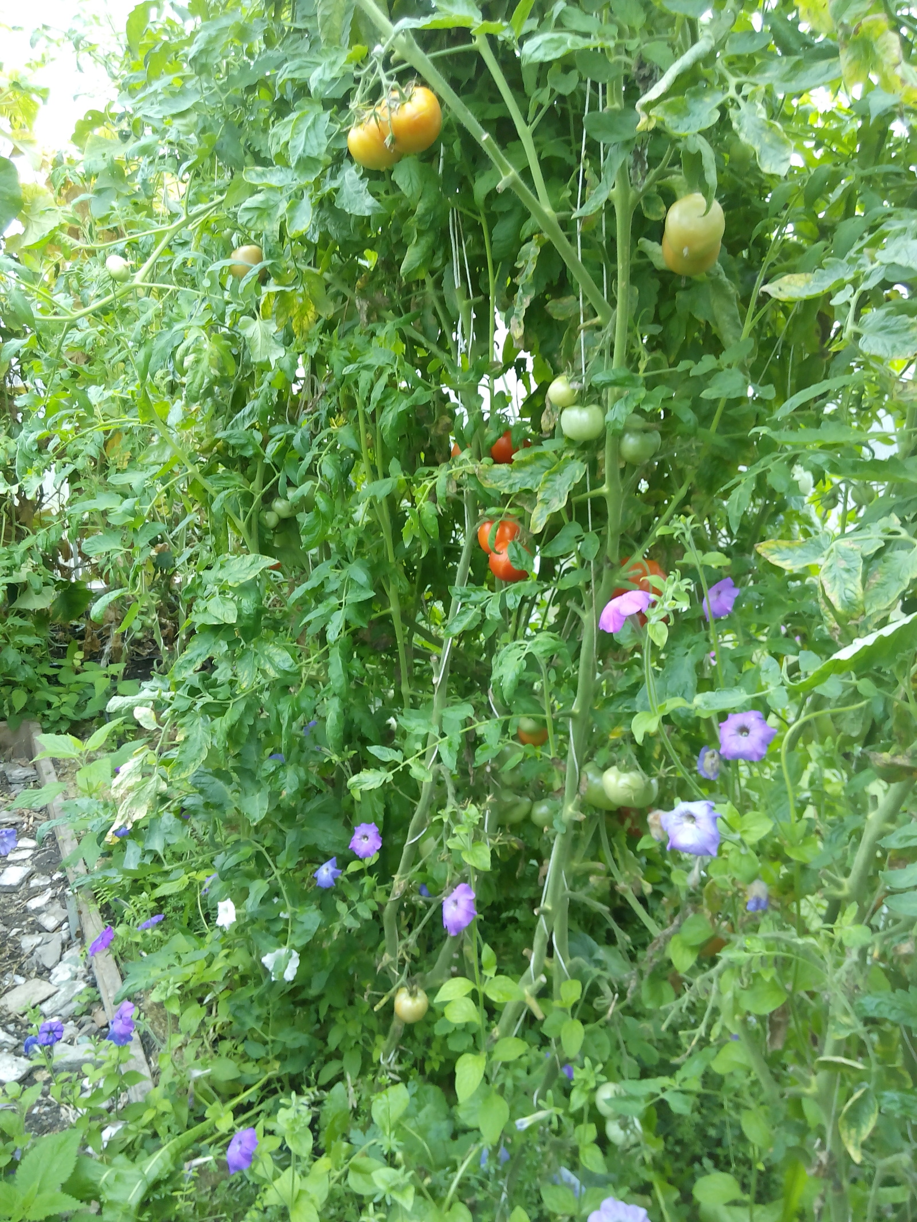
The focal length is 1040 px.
I need the length of the yellow-orange tomato seen at (692, 235). In millimetres, please. Reply in plain English. Along its longest axis, the yellow-orange tomato seen at (692, 235) measures 73 mm.
Determine the physical width of the yellow-orange tomato seen at (692, 235). In millimetres, please. Reply in plain English. The real-world width of the yellow-orange tomato seen at (692, 235) is close to 50 mm.
